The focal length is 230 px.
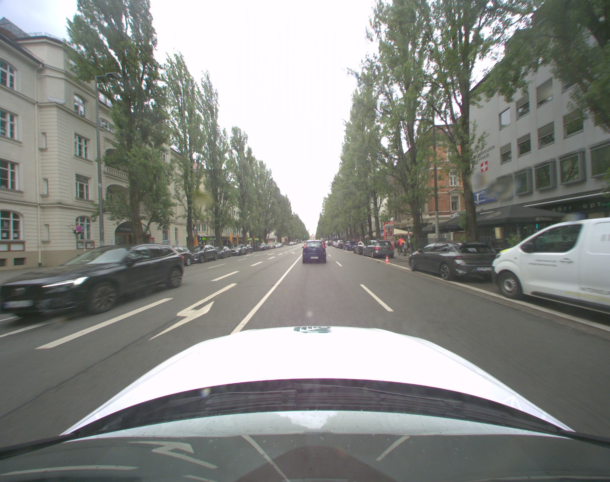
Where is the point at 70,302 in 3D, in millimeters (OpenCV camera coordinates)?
(-5576, 1434, 5318)

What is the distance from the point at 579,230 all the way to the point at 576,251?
1.32 feet

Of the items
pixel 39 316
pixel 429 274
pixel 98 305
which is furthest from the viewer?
pixel 429 274

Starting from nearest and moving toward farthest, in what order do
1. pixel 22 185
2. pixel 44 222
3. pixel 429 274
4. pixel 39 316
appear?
pixel 39 316
pixel 429 274
pixel 22 185
pixel 44 222

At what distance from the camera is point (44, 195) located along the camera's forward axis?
20058mm

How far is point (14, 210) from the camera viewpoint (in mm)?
18127

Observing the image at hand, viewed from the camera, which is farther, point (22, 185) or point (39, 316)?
point (22, 185)

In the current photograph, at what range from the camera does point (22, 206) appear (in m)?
18.5

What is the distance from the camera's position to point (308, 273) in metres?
10.6

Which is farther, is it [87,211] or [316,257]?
[87,211]

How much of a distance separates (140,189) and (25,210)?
26.6 ft

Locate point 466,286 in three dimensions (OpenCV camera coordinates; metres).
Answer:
(4.98, 1.46, 7.22)

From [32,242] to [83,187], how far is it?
7391mm

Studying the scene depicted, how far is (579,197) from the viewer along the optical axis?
530 inches

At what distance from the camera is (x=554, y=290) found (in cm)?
464

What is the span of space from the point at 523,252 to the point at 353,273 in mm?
6241

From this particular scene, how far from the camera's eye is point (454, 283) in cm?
764

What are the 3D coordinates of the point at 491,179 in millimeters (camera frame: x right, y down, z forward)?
(17475, -5657, 21934)

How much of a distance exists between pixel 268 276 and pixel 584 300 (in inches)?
359

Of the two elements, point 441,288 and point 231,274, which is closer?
point 441,288

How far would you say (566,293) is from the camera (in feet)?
14.5

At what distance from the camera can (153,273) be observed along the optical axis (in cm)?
713

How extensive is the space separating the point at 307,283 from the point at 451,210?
32488 mm
